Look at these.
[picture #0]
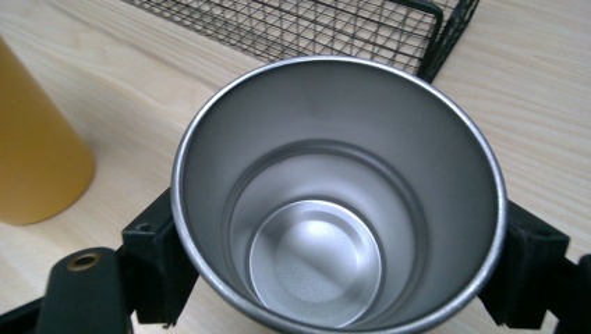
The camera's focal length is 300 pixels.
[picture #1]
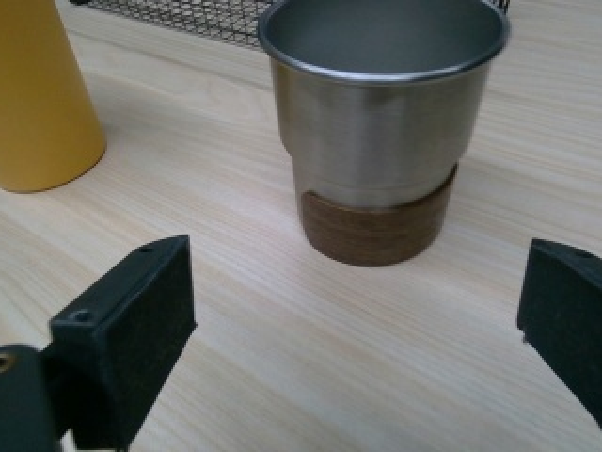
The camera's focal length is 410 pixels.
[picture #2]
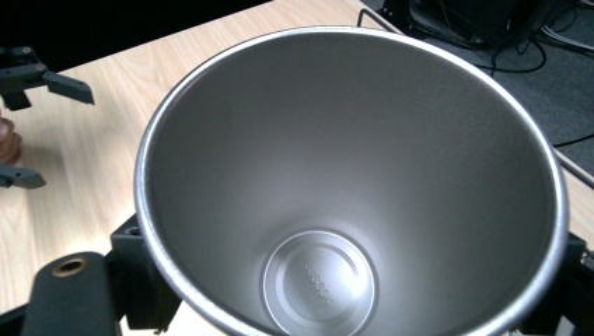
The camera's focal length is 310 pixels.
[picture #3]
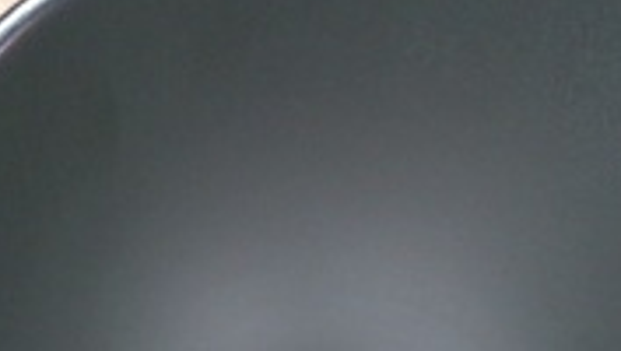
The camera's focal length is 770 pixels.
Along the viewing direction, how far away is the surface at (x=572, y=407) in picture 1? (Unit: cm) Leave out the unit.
12.5
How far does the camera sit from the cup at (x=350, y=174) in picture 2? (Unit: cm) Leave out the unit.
11.4
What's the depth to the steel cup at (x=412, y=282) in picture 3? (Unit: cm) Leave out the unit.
11.7
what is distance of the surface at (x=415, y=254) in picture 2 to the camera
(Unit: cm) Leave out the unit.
9.5
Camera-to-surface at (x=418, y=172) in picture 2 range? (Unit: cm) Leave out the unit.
8.8
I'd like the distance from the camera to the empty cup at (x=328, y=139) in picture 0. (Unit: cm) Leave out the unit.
9.7
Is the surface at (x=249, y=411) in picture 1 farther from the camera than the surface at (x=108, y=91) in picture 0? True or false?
false
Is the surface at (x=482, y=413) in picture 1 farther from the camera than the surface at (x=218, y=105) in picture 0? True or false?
true
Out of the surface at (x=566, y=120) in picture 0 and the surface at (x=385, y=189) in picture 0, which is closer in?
surface at (x=385, y=189) in picture 0
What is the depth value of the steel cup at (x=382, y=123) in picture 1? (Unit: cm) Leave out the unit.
11.6
